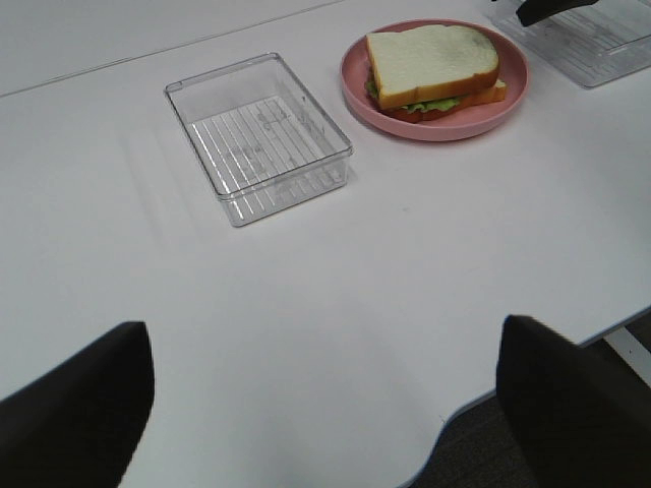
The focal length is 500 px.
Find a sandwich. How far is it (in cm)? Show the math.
Pixel: (432, 61)
Edge pixels: (366, 81), (497, 63)
Span in the image = √((497 - 366)² + (81 - 63)²) = 132 px
True span ≈ 13.9 cm
Distance = focal length · true span / span in the image = 500 · 13.9 / 132 = 52.7 cm
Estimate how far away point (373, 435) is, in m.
0.342
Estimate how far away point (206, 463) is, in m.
0.336
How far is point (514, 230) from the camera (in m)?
0.450
